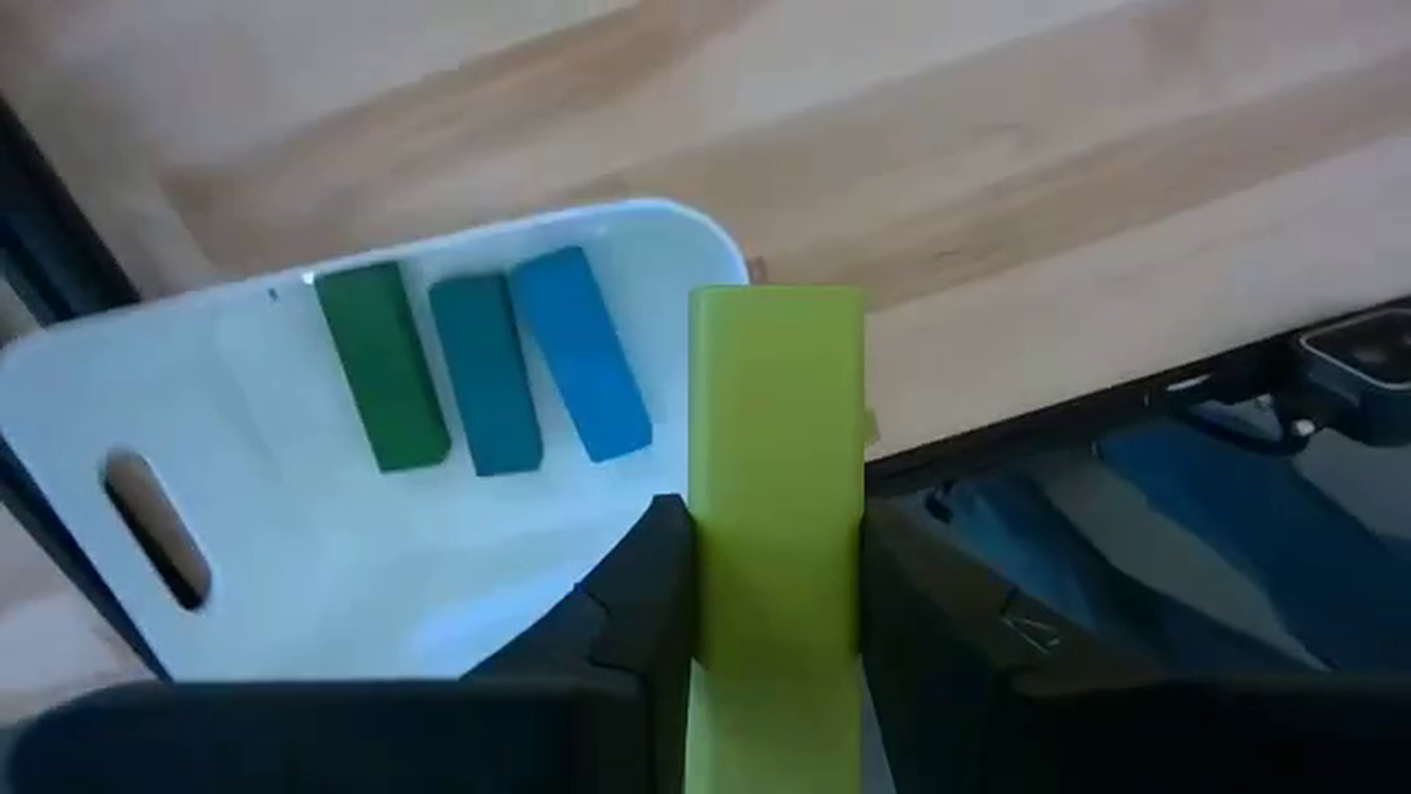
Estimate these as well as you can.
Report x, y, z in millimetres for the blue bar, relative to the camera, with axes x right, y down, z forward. (-43, -19, 250)
